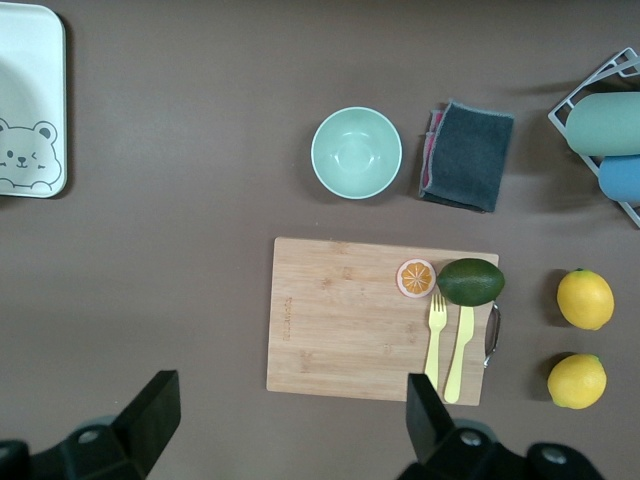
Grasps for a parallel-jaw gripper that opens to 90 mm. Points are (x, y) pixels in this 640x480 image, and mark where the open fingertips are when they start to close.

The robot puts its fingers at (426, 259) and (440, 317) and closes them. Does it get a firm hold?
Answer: No

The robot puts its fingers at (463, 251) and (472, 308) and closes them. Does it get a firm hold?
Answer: Yes

